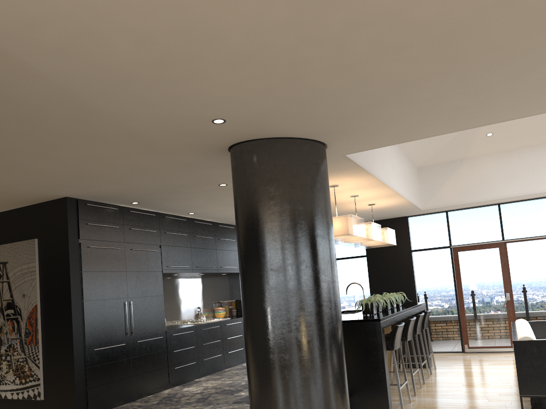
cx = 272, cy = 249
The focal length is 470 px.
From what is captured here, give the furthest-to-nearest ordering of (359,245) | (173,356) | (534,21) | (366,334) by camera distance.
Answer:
(359,245) > (173,356) > (366,334) > (534,21)

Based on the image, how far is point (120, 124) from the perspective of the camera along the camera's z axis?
11.0ft

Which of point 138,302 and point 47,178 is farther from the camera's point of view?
point 138,302

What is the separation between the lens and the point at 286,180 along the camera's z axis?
3.92 metres

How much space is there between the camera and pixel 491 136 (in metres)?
7.83

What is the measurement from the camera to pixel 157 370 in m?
6.38

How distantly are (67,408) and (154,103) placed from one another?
381cm

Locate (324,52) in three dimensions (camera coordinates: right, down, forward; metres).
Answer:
(0.28, -1.08, 2.58)

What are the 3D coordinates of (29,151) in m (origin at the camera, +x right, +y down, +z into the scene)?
(-1.95, -0.79, 3.78)

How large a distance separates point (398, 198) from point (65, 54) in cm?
580

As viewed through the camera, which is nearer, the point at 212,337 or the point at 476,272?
the point at 212,337

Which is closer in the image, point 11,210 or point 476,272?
point 11,210

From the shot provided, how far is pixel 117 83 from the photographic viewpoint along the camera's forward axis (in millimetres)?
2737

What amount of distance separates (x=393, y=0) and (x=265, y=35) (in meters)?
0.63

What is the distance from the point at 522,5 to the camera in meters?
2.28

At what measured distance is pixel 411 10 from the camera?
2245mm

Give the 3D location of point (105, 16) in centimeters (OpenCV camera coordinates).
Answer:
(-75, -104, 209)

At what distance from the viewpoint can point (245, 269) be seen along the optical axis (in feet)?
12.9

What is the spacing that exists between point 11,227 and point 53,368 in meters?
1.84

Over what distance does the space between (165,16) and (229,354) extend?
6.53 metres

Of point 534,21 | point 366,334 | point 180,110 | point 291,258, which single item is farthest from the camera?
point 366,334

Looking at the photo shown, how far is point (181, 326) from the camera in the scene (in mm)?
7379

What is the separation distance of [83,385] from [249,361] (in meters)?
2.48
